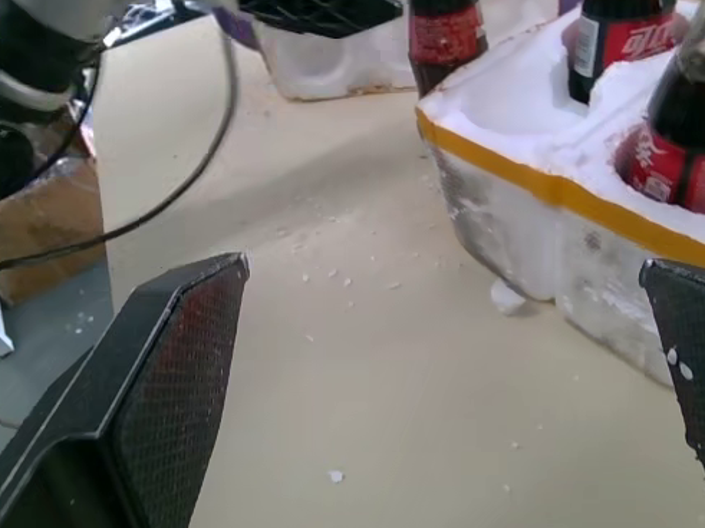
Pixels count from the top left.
**Question:** I want the one farther from the camera, the spot at x=371, y=181 or the spot at x=609, y=220. Tell me briefly.
**Answer:** The more distant is the spot at x=371, y=181.

**Question:** How far do you reckon the spot at x=600, y=271 is from the spot at x=56, y=91? Tell me briefly.
**Answer:** Straight line: 307 millimeters.

**Question:** How far away from the viewer does the spot at x=474, y=191 sit? Tell me briefly.
**Answer:** It's about 286 millimeters away.

**Question:** What's the camera's distance to the spot at x=600, y=271? Tell me briefly.
**Answer:** The spot at x=600, y=271 sits about 244 millimeters away.

**Question:** I'm wondering how far the spot at x=38, y=49 is from the spot at x=0, y=147. Tell me briefly.
**Answer:** Estimated: 58 millimeters.

